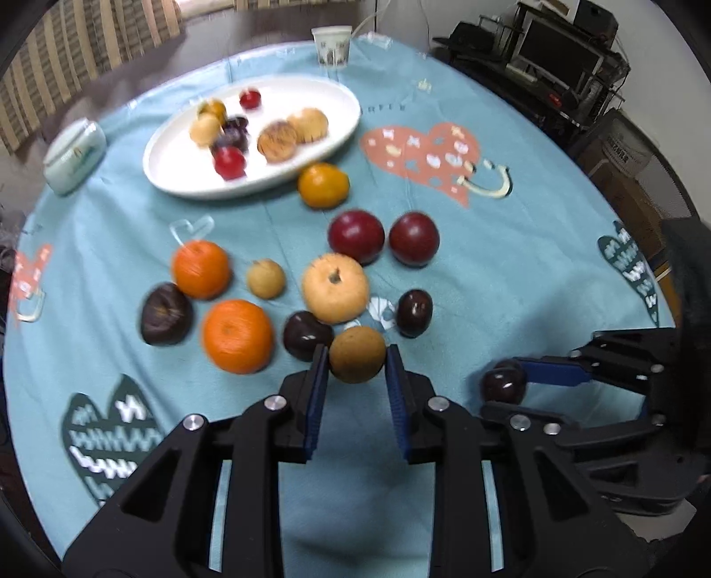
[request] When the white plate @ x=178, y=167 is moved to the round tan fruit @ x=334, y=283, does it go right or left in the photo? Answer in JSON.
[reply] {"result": "right"}
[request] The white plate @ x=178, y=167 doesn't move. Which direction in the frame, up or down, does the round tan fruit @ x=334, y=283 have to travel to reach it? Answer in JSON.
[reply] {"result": "up"}
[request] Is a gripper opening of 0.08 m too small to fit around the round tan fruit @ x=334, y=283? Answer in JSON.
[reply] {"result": false}
